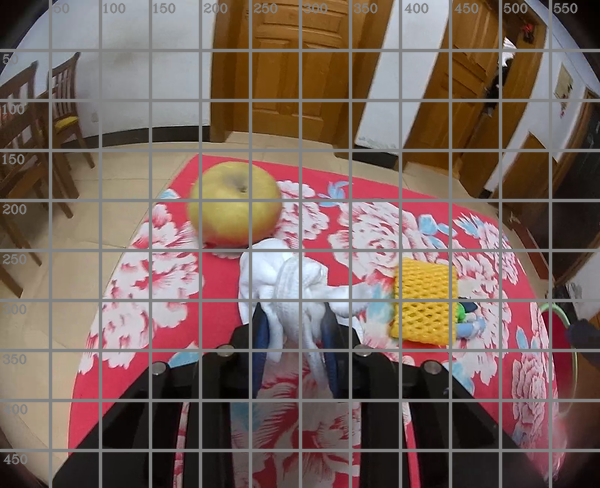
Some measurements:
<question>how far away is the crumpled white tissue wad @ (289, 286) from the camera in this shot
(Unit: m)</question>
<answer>About 0.106 meters.</answer>
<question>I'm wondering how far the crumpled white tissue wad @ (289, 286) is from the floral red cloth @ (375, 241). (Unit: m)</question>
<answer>Estimated: 0.148 meters.</answer>
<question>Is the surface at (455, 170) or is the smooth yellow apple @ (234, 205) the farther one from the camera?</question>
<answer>The surface at (455, 170) is further.</answer>
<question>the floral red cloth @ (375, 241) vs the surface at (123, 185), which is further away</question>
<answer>The surface at (123, 185) is further away.</answer>
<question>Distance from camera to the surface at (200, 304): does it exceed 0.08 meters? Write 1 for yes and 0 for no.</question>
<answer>1</answer>
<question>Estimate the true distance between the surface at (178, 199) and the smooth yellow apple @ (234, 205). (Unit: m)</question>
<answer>They're about 0.116 meters apart.</answer>
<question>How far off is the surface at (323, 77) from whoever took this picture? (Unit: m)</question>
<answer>I'd say 1.229 meters.</answer>
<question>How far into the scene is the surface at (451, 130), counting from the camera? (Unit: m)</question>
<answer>1.521 meters from the camera.</answer>
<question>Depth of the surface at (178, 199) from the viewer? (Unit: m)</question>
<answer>Depth: 0.223 meters.</answer>
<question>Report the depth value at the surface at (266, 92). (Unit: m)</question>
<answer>Its depth is about 1.327 meters.</answer>
